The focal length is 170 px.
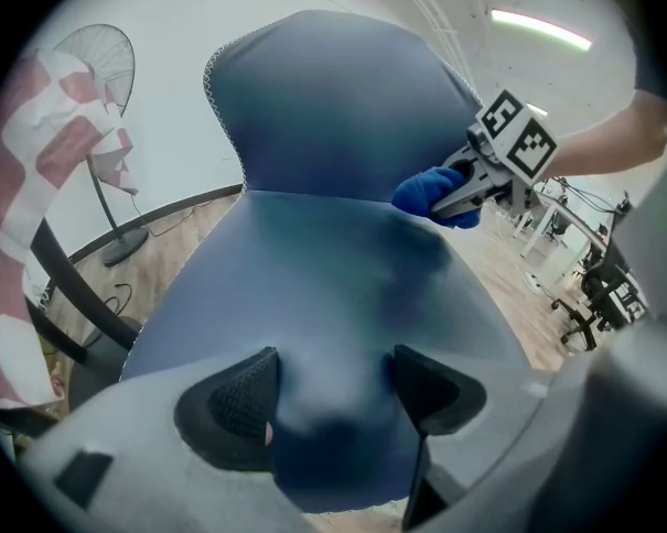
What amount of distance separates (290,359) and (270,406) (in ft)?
0.101

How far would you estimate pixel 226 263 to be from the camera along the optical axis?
0.506ft

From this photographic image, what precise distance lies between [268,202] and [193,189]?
150.1 centimetres

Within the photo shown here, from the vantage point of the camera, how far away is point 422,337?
0.109 metres

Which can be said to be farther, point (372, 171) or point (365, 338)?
point (372, 171)

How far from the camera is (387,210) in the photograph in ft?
0.973

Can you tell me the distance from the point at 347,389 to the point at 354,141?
1.082 ft

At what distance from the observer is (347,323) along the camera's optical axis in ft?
0.403

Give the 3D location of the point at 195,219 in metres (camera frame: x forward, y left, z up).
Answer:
(1.026, 1.046, 0.354)

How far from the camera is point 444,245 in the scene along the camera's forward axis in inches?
9.51

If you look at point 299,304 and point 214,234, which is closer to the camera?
point 299,304

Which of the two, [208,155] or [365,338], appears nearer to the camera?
[365,338]

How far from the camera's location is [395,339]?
0.116 metres

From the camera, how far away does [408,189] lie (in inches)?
8.43

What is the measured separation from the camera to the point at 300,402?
8.5 cm

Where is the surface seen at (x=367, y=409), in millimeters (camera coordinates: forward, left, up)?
(82, -21, -88)

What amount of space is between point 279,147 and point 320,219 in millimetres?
154
